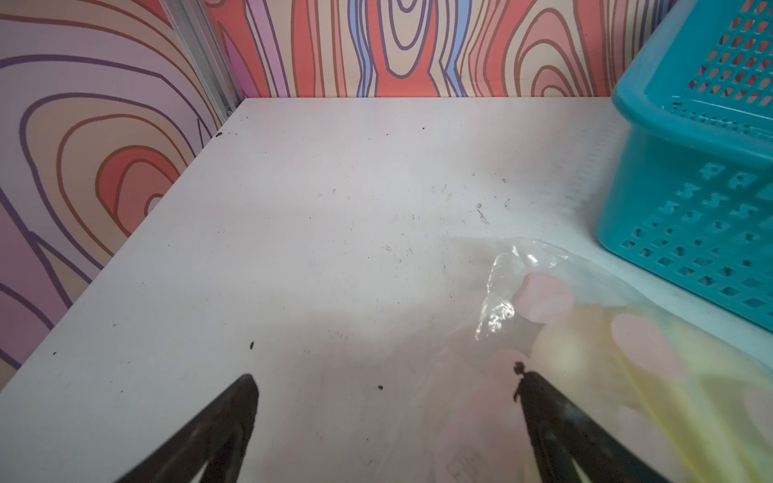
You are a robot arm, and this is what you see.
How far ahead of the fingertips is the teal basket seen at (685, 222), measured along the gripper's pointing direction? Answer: ~0.077 m.
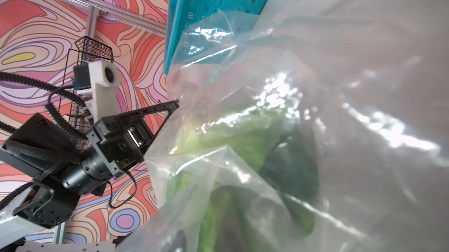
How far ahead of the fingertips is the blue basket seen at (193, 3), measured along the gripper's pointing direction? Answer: ~0.165 m.
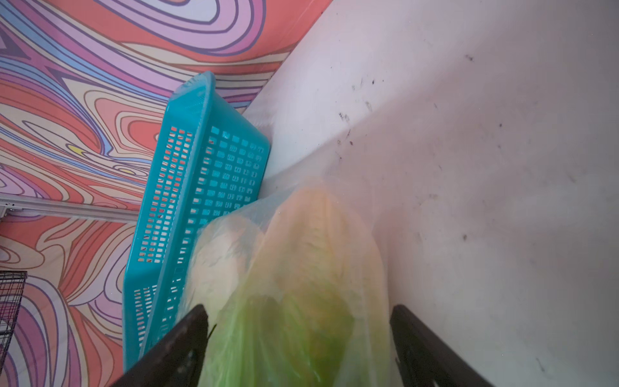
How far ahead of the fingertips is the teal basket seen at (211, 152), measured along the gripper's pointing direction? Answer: ~0.169 m.
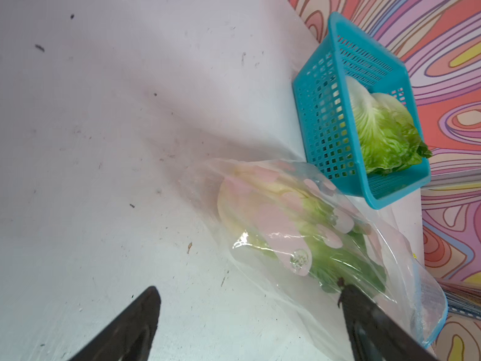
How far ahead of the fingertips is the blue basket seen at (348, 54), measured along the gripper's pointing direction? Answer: ~0.361 m.
